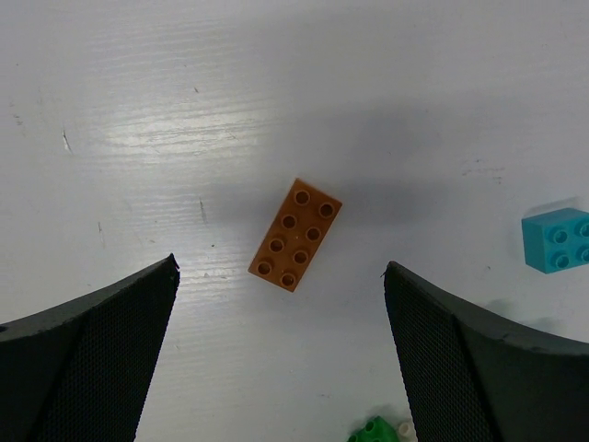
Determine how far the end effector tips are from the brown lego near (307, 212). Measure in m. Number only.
0.070
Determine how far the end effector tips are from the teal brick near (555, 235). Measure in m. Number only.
0.170
